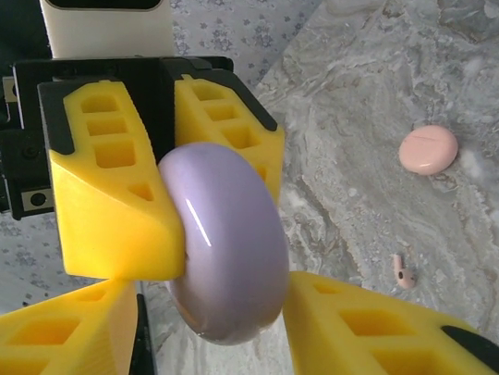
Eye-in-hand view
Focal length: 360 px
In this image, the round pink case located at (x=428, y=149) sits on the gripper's right.
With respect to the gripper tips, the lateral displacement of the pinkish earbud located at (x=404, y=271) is 0.17 metres to the right.
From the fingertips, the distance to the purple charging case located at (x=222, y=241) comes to 0.03 metres.
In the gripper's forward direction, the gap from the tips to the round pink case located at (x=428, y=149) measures 0.23 metres.
